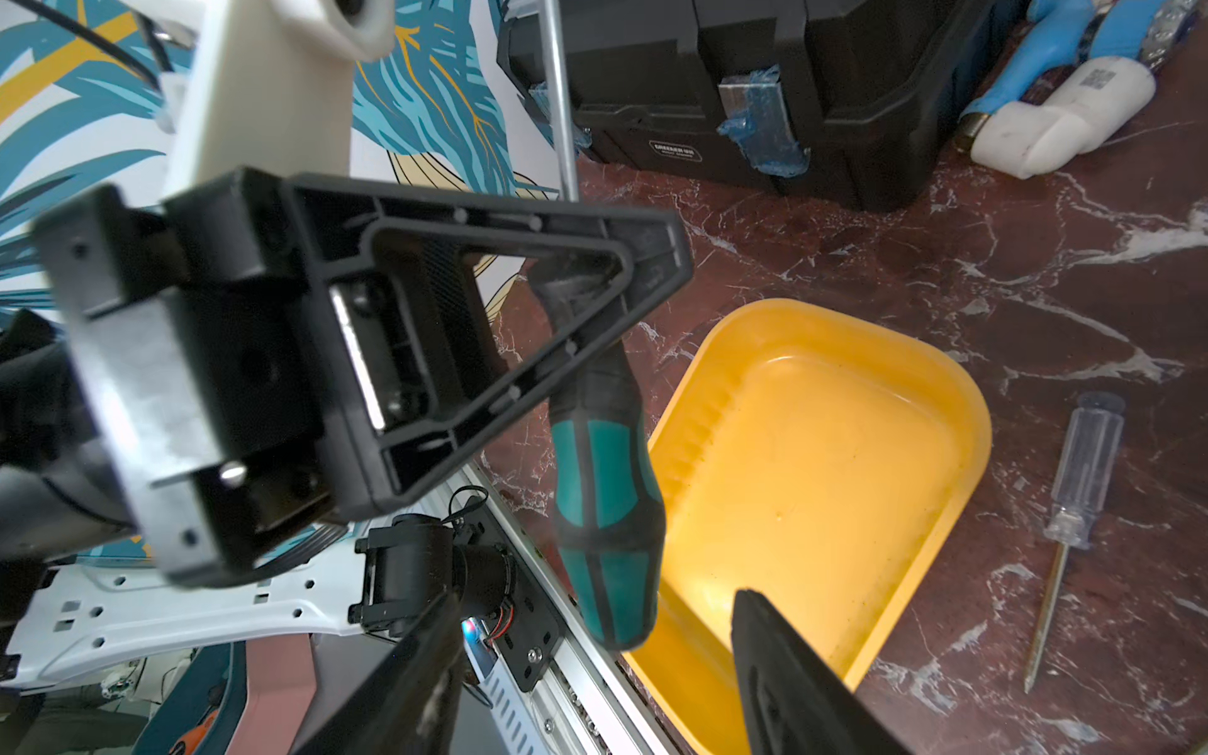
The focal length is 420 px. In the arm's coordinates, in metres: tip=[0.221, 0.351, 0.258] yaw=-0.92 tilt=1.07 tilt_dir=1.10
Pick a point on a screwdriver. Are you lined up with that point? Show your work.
Screwdriver: pixel (1096, 423)
Spot straight below the gripper: (623, 612)
Offset right in the image ≈ 0.140 m
Offset up in the image ≈ 0.077 m
Image right, in the arm's axes = (cos(yaw), sin(yaw)) = (cos(-0.92), sin(-0.92)) = (0.606, -0.796)
Image up, in the arm's axes = (-sin(yaw), cos(yaw)) = (0.796, 0.606)
Move = offset right * image right + offset up * image up = 0.140 * (0.606, -0.796) + 0.077 * (0.796, 0.606) = (0.146, -0.065) m
New position = tip + move = (0.221, 0.351) + (0.146, -0.065) = (0.367, 0.286) m
Distance to move = sqrt(0.146^2 + (-0.065)^2) = 0.160 m
Lined up (within 0.02 m)? 0.160 >= 0.02, so no
